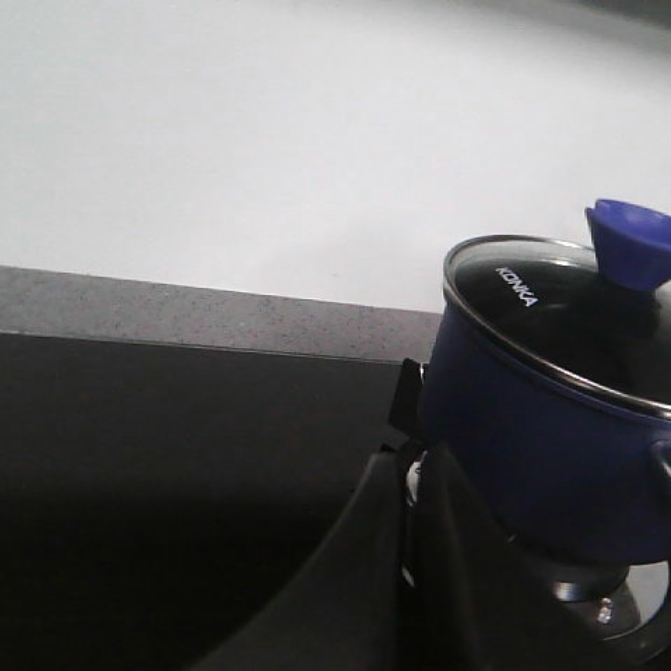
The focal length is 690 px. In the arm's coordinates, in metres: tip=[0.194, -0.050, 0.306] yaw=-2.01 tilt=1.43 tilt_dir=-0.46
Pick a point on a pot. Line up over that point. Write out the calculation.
Pot: at (604, 399)
Where the gripper would land: below the picture
Error right in the picture ≈ 0.084 m
Error up in the picture ≈ 0.124 m
Picture right, in the arm's axes = (cos(yaw), sin(yaw)) = (cos(-2.01), sin(-2.01)) = (-0.425, -0.905)
Picture up, in the arm's axes = (-sin(yaw), cos(yaw)) = (0.905, -0.425)
Move = error right * picture right + error up * picture up = 0.084 * (-0.425, -0.905) + 0.124 * (0.905, -0.425) = (0.077, -0.129) m
Target = tip + move = (0.194, -0.050) + (0.077, -0.129) = (0.271, -0.179) m
Distance to move = sqrt(0.077^2 + (-0.129)^2) = 0.150 m
Already lined up (within 0.02 m)? 0.150 >= 0.02, so no
